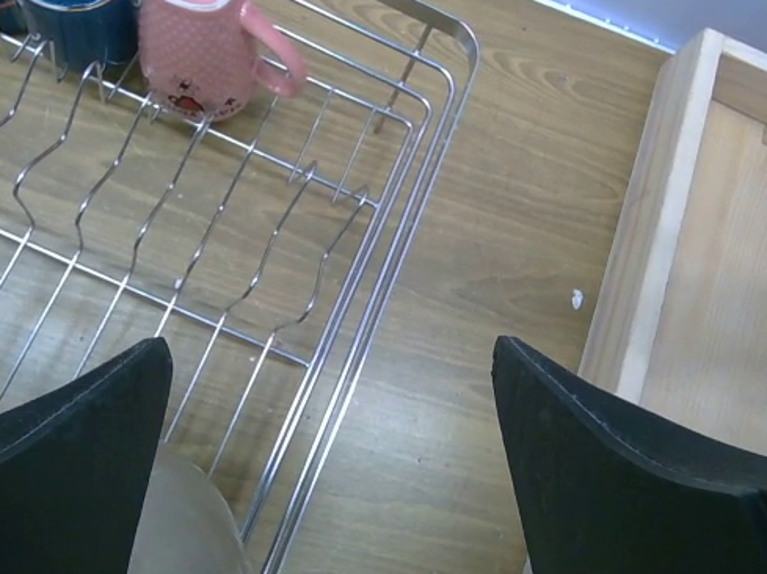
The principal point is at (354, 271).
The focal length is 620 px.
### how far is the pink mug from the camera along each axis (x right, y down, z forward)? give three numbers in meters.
-0.076, -0.123, 0.306

